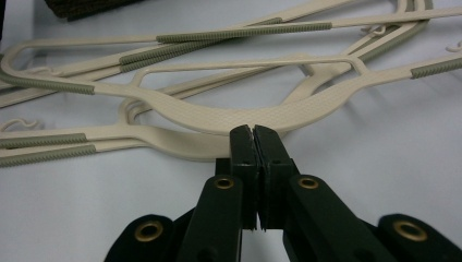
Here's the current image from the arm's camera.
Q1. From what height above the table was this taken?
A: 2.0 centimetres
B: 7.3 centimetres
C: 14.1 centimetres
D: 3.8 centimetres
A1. C

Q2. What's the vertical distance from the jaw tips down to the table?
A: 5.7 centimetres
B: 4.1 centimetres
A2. B

